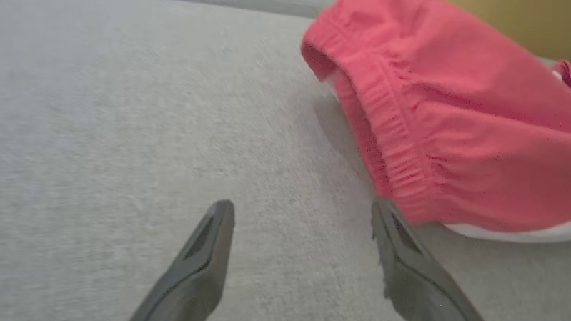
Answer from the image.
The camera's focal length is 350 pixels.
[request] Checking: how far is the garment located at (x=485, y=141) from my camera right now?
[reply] 13.9 cm.
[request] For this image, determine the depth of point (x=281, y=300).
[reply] 13.6 cm.
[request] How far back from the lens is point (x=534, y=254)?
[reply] 18.3 cm.
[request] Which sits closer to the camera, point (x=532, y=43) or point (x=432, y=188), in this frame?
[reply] Point (x=432, y=188).
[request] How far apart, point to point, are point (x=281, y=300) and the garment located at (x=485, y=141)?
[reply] 10.5 cm.
